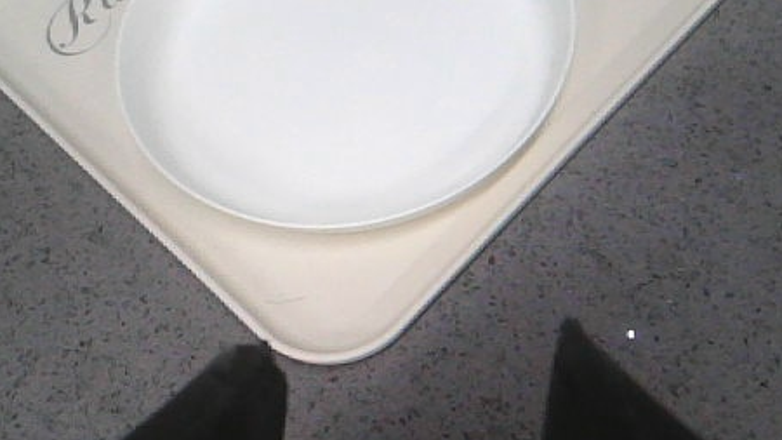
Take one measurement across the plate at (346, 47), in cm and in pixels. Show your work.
True size ≈ 18.4 cm
Edges: (119, 46), (572, 46)
Apparent size = 572 - 119 = 453 px
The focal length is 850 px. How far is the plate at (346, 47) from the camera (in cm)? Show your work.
Distance = focal length · true size / apparent size = 850 · 18.4 / 453 = 34.5 cm
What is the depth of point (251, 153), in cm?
33.7
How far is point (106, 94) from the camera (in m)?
0.36
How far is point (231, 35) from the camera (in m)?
0.37
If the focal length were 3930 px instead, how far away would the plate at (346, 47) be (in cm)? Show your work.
Distance = focal length · true size / apparent size = 3930 · 18.4 / 453 = 159.6 cm
